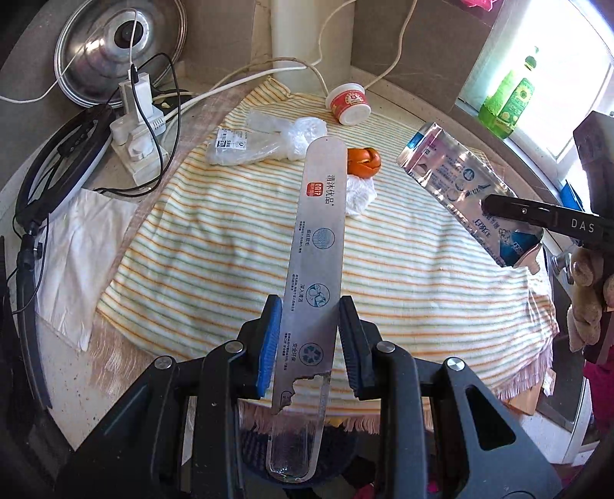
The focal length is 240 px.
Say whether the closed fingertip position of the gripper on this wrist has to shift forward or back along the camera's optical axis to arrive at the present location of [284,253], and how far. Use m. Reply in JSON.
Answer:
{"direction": "forward", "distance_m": 0.085}

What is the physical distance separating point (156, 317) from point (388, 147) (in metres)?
0.38

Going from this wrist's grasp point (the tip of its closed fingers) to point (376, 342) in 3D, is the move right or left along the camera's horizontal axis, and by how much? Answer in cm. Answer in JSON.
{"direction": "right", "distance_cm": 2.6}

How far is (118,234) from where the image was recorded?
197 mm

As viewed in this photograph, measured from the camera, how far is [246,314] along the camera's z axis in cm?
17.9

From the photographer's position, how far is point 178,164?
24.9 centimetres

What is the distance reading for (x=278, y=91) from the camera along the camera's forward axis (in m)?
0.35

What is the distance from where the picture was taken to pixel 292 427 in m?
0.16

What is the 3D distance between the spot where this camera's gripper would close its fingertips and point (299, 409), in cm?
10.1

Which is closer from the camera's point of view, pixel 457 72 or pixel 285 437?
pixel 285 437

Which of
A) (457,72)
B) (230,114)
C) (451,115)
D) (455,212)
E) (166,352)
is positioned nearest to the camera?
(166,352)

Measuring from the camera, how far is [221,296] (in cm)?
18.3

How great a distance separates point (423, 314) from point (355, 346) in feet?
0.51

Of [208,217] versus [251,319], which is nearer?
[251,319]

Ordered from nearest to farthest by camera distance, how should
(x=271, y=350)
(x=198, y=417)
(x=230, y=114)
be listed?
(x=198, y=417) < (x=271, y=350) < (x=230, y=114)

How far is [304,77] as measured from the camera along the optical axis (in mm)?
380

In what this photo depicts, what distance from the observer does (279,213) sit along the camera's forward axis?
9.34 inches

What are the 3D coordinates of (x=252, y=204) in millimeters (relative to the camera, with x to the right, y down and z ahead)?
(-57, -39, 237)

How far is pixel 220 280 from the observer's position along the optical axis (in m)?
0.19

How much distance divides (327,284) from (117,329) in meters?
0.19

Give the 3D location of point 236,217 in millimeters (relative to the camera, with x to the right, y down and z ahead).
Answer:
(-69, -25, 224)

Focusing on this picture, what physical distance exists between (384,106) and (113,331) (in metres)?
0.62

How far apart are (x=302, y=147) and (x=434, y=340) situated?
9.82 inches

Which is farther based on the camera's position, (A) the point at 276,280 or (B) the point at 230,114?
(B) the point at 230,114

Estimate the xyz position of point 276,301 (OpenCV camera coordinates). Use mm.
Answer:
(-15, 28, 111)

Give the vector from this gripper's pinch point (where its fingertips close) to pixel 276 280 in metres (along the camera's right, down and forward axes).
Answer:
(-0.026, -0.002, 0.069)

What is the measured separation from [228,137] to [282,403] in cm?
28.3
